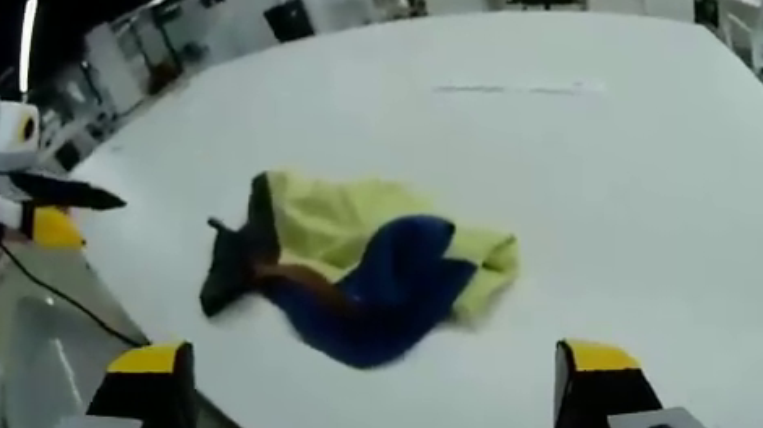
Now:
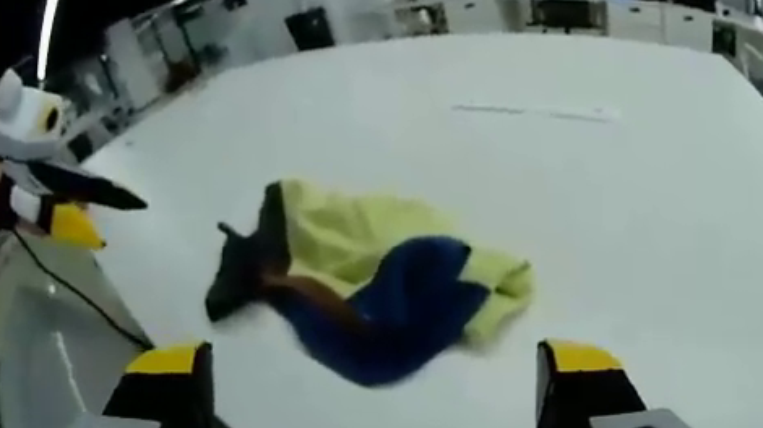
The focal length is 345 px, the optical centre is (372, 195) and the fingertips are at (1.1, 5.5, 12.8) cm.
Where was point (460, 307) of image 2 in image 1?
[448, 284]
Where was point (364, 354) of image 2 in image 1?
[356, 336]
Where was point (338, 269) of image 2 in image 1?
[326, 255]
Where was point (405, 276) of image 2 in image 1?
[393, 257]
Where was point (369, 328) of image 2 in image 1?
[358, 310]
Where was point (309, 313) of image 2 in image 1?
[300, 300]
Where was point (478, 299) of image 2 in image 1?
[465, 275]
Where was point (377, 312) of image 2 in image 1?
[366, 293]
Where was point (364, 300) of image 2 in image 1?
[353, 283]
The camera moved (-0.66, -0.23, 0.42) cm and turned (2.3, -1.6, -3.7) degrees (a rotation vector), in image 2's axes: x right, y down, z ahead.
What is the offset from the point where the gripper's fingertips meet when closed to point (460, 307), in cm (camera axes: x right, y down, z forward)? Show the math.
Match in image 1: (448, 284)
Lens distortion: small
Corrected for the turn = (448, 284) rotated by (-2.3, 1.6, 3.7) degrees = (453, 305)
Shift in x = 453 - 460 = -7 px, too small to triangulate
Depth ≈ 24.5 cm
Right of the camera ≈ 6.6 cm
Down from the camera ≈ 8.5 cm
Offset = (right, down, depth) - fingertips = (6.6, 8.5, 24.5) - (1.1, 5.5, 12.8) = (5.5, 3.0, 11.7) cm
Between the fingers? no
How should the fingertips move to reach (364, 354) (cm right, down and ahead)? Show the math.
Match in image 1: (356, 336)
Lens distortion: small
Corrected for the turn = (356, 336) rotated by (-2.3, 1.6, 3.7) degrees = (356, 351)
Shift in x = 356 - 364 = -8 px, too small to triangulate
Depth ≈ 24.5 cm
Right of the camera ≈ -0.6 cm
Down from the camera ≈ 12.3 cm
Offset = (right, down, depth) - fingertips = (-0.6, 12.3, 24.5) - (1.1, 5.5, 12.8) = (-1.7, 6.8, 11.7) cm
Between the fingers? no
